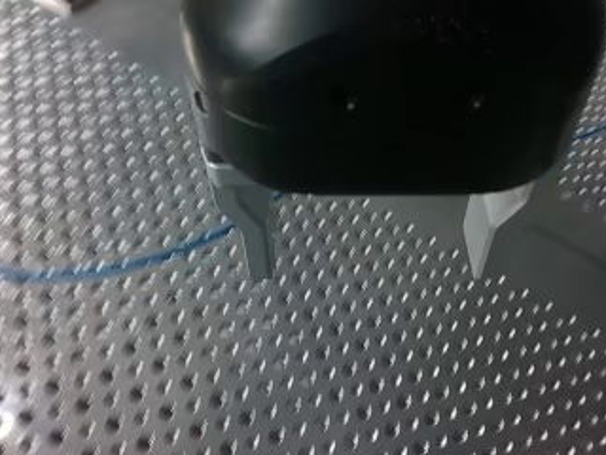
Between pixel (156, 429) and pixel (389, 226), which is further from where the shot was taken? Pixel (389, 226).
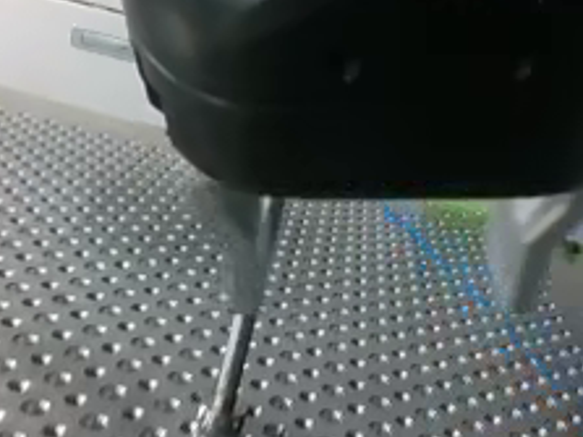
Between the post at (223, 383) and pixel (82, 124), which is further from where the shot was taken? Pixel (82, 124).
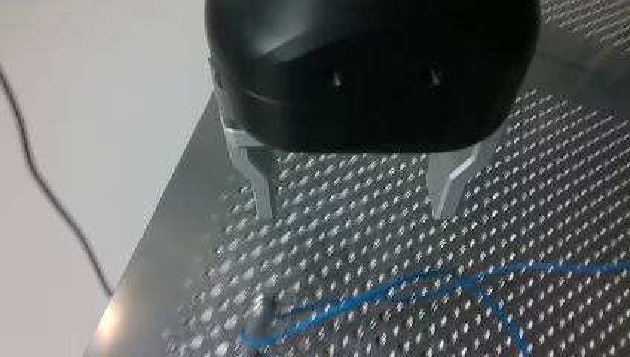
Between pixel (563, 66) and pixel (326, 213), which is further from where the shot was taken? Pixel (563, 66).
